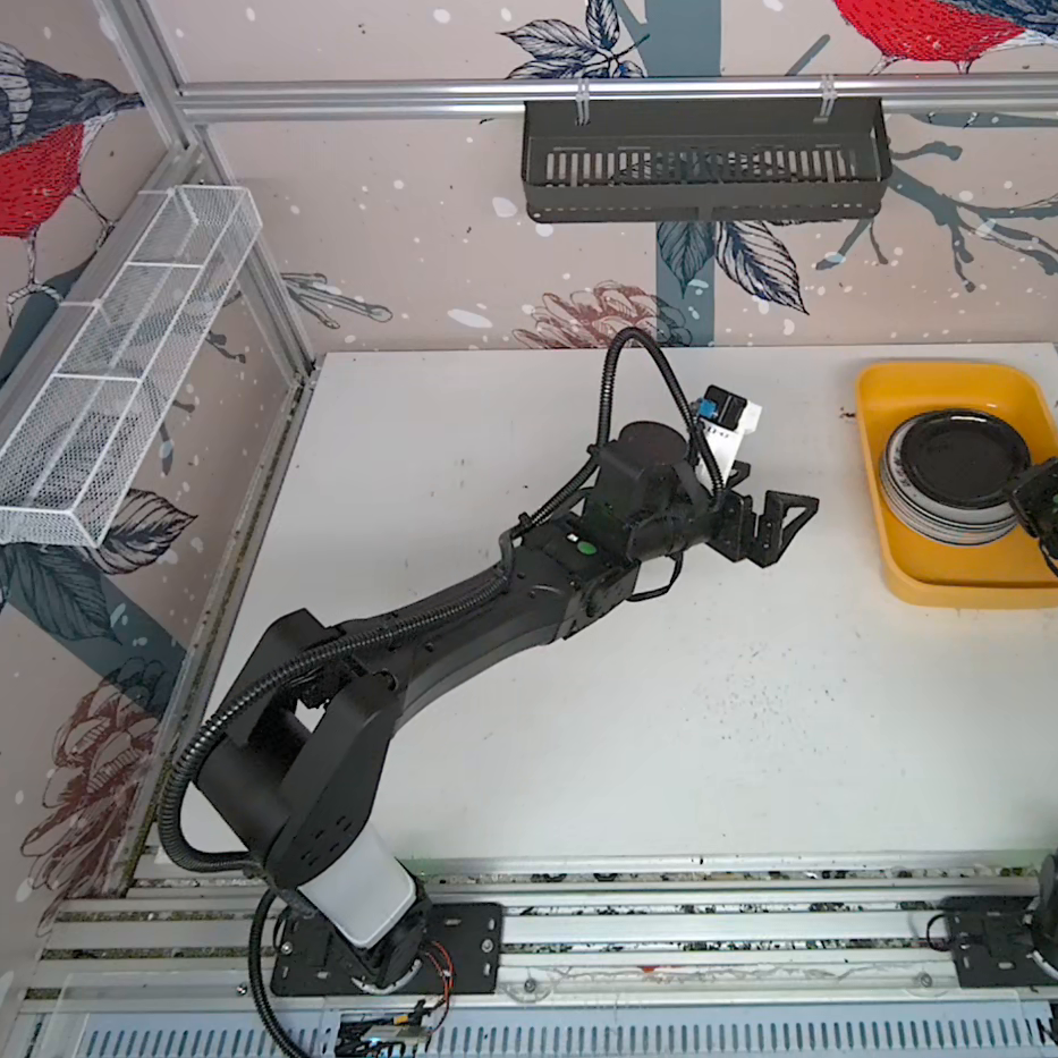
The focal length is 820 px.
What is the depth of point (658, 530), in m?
0.69
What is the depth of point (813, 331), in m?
1.24
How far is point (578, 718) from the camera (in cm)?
88.4
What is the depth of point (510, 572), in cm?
58.2
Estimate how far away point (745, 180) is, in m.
1.06
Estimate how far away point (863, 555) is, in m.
1.02
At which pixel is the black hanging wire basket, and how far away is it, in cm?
(763, 166), 106.8 cm
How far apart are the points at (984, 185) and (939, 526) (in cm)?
45.1
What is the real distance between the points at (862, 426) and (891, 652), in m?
0.28
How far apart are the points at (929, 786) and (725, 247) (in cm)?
71.2
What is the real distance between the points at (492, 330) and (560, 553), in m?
0.67
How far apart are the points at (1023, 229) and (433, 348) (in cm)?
86.6
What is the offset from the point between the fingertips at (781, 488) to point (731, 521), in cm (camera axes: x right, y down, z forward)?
-5.7, 2.2, -8.6
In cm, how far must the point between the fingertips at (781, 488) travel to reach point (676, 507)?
14.6
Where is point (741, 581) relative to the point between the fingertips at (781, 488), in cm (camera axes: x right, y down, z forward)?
-2.1, 12.4, 17.6
